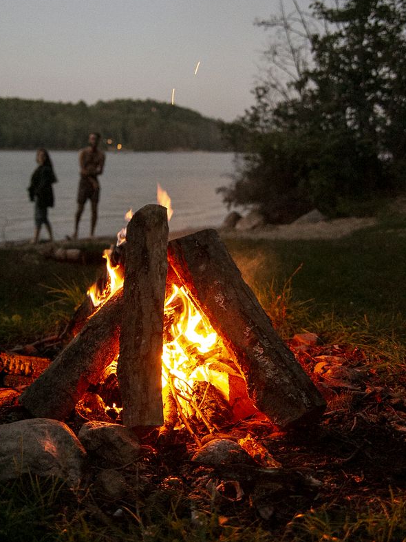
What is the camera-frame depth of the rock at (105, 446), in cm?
299.5
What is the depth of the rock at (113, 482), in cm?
277.7
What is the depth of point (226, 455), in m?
2.947
